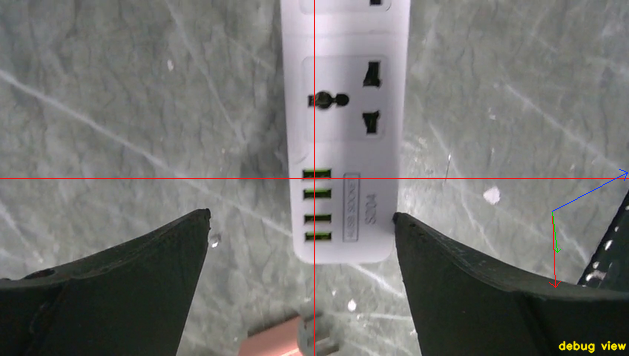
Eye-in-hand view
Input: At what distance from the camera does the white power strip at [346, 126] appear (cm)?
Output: Roughly 13.2 cm
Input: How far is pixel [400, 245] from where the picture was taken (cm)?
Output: Roughly 13.7 cm
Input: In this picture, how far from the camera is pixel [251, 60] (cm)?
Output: Roughly 15.4 cm
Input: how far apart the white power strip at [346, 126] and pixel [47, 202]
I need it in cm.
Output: Roughly 17.7 cm
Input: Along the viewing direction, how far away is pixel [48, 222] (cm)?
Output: Roughly 18.6 cm
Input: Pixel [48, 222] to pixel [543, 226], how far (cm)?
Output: Roughly 28.9 cm
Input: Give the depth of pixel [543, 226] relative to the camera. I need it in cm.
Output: Roughly 18.3 cm
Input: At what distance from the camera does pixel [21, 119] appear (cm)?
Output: Roughly 16.5 cm
